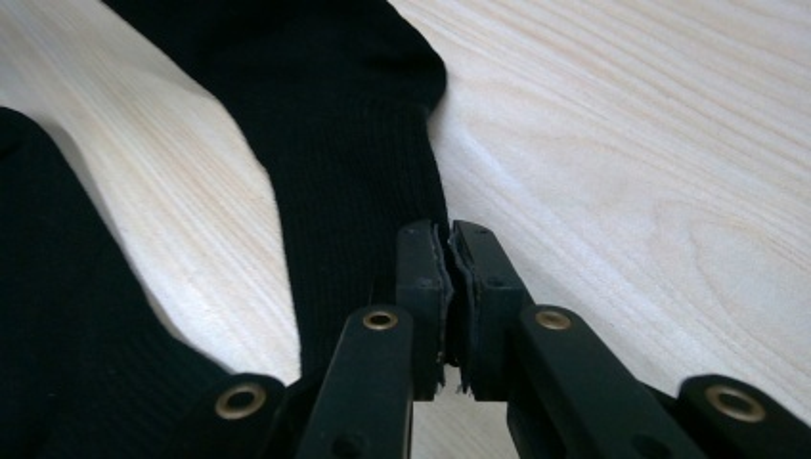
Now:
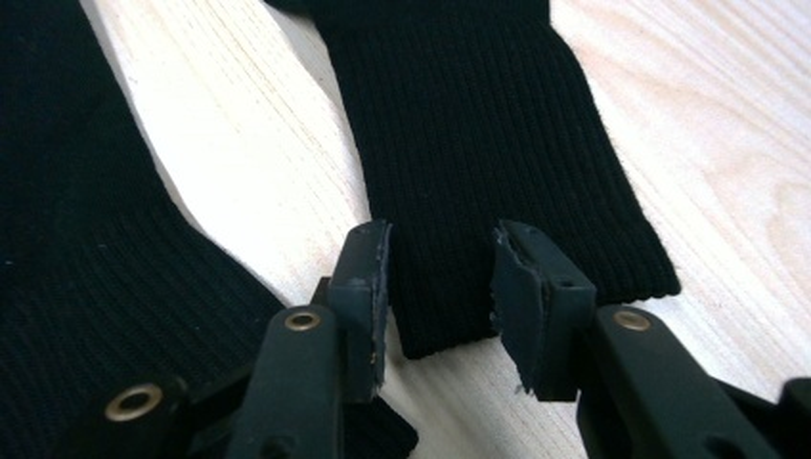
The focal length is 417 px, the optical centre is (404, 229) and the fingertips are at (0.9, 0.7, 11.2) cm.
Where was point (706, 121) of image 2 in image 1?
[585, 160]
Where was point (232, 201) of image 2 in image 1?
[204, 313]
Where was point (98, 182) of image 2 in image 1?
[106, 319]
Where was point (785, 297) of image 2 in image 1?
[669, 306]
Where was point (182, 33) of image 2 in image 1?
[155, 182]
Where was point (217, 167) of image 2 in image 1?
[190, 287]
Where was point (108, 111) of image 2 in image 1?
[108, 261]
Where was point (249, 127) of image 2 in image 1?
[211, 249]
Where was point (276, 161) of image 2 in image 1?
[234, 273]
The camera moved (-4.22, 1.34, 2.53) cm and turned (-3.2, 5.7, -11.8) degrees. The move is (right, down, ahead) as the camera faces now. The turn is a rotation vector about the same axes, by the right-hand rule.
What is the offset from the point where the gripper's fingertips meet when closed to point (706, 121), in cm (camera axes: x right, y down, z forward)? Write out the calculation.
Same point in image 1: (585, 160)
Lens distortion: small
With the camera's turn undone = (585, 160) rotated by (3.2, -5.7, 11.8) degrees = (551, 172)
Shift in x = 551 - 706 = -155 px
Pixels from centre = 551 - 404 = 147 px
Depth = (focal length * move right - pixels from centre * move ahead) / shift = (417 * (-4.22) - 147 * 2.53) / (-155) = (-1759.74 - 371.91) / (-155) = -2131.65 / (-155) = 13.8 cm
Right of the camera = (x - centre x) * depth / focal length = (706 - 404) * 13.8 / 417 = 10.0 cm
Down from the camera = (y - centre y) * depth / focal length = (121 - 229) * 13.8 / 417 = -3.6 cm
Offset = (right, down, depth) - fingertips = (10.0, -3.6, 13.8) - (0.9, 0.7, 11.2) = (9.1, -4.3, 2.6) cm
Between the fingers? no
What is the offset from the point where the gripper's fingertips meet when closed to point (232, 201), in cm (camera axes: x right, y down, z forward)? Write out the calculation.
Same point in image 1: (204, 313)
Lens distortion: small
With the camera's turn undone = (204, 313) rotated by (3.2, -5.7, 11.8) degrees = (141, 244)
Shift in x = 141 - 232 = -91 px
Pixels from centre = 141 - 404 = -263 px
Depth = (focal length * move right - pixels from centre * move ahead) / shift = (417 * (-4.22) - (-263) * 2.53) / (-91) = (-1759.74 - (-665.39)) / (-91) = -1094.35 / (-91) = 12.0 cm
Right of the camera = (x - centre x) * depth / focal length = (232 - 404) * 12.0 / 417 = -4.9 cm
Down from the camera = (y - centre y) * depth / focal length = (201 - 229) * 12.0 / 417 = -0.8 cm
Offset = (right, down, depth) - fingertips = (-4.9, -0.8, 12.0) - (0.9, 0.7, 11.2) = (-5.8, -1.5, 0.8) cm
Between the fingers? no
